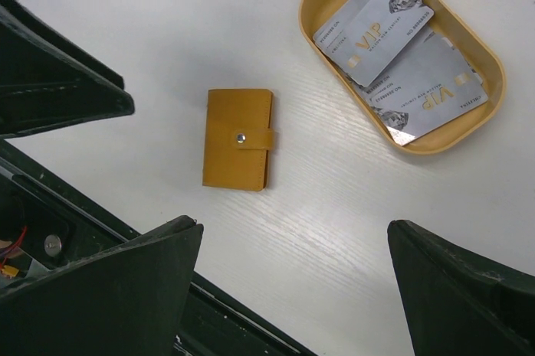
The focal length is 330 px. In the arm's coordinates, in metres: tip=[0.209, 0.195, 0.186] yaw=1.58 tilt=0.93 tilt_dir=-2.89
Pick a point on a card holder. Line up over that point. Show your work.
Card holder: pixel (239, 141)
Where the gripper would land: (352, 203)
Error right in the picture: about -0.109 m
Error up in the picture: about 0.062 m
Picture right, in the arm's axes = (cos(yaw), sin(yaw)) = (cos(1.58), sin(1.58)) = (-0.009, 1.000)
Picture up, in the arm's axes = (-sin(yaw), cos(yaw)) = (-1.000, -0.009)
Move = error right * picture right + error up * picture up = -0.109 * (-0.009, 1.000) + 0.062 * (-1.000, -0.009) = (-0.061, -0.110) m
Target = tip + move = (0.209, 0.195) + (-0.061, -0.110) = (0.148, 0.085) m
Distance to move = sqrt((-0.061)^2 + (-0.110)^2) = 0.126 m
Lined up already (within 0.02 m)? 0.126 >= 0.02, so no
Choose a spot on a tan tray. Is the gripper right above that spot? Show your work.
Tan tray: pixel (469, 44)
Where the gripper would land: (352, 203)
Error right in the picture: about 0.100 m
Error up in the picture: about 0.135 m
Picture right, in the arm's axes = (cos(yaw), sin(yaw)) = (cos(1.58), sin(1.58)) = (-0.009, 1.000)
Picture up, in the arm's axes = (-sin(yaw), cos(yaw)) = (-1.000, -0.009)
Move = error right * picture right + error up * picture up = 0.100 * (-0.009, 1.000) + 0.135 * (-1.000, -0.009) = (-0.136, 0.099) m
Target = tip + move = (0.209, 0.195) + (-0.136, 0.099) = (0.073, 0.294) m
Distance to move = sqrt((-0.136)^2 + 0.099^2) = 0.168 m
Lined up (within 0.02 m)? 0.168 >= 0.02, so no
